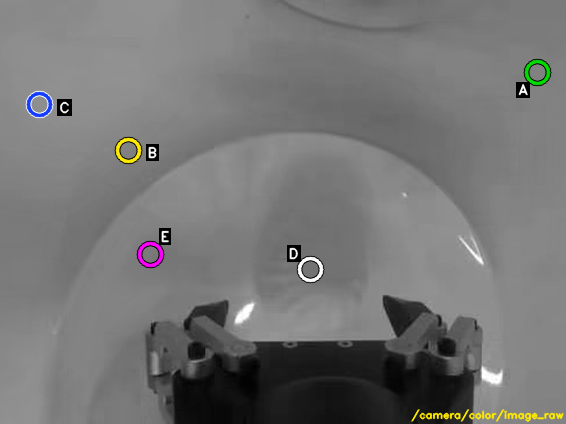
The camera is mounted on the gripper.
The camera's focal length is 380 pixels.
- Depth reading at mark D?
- 270 mm.
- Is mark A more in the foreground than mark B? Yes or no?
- No.
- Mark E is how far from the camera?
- 236 mm.
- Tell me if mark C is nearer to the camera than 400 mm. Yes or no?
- Yes.
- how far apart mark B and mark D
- 146 mm.
